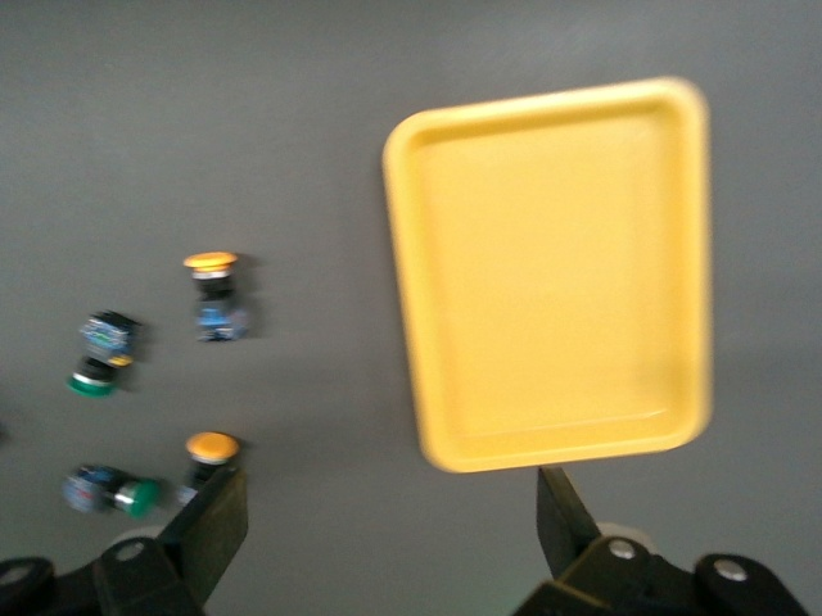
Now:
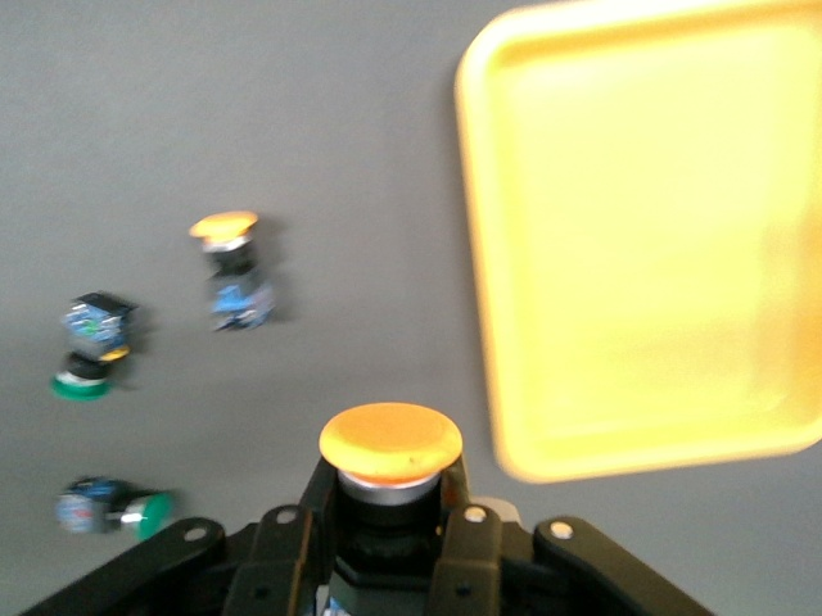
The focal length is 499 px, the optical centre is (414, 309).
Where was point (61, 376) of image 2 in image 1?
[76, 376]
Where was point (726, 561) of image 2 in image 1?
hidden
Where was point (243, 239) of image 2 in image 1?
[225, 272]
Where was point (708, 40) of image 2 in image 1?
[576, 132]
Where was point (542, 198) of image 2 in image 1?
[456, 245]
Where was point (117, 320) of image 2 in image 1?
[125, 334]
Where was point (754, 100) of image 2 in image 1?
[615, 176]
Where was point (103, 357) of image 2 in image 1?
[111, 362]
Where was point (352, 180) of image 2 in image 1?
[310, 228]
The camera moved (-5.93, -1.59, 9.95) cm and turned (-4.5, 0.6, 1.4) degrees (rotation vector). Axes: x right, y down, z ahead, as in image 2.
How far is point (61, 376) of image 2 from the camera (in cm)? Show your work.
Same point in image 1: (76, 376)
Lens distortion: small
With the camera's turn undone = (76, 376) rotated by (4.5, -0.6, -1.4) degrees = (72, 345)
Disparity in y = 345 - 376 = -31 px
Pixels from centre = 345 - 309 = 36 px
Depth = (focal length * move down - pixels from centre * move ahead) / disparity = (499 * (-1.59) - 36 * 9.95) / (-31) = (-793.41 - 358.2) / (-31) = -1151.61 / (-31) = 37.1 cm
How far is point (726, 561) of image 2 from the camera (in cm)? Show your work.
Same point in image 1: hidden, so can't triangulate
Depth: about 45.7 cm
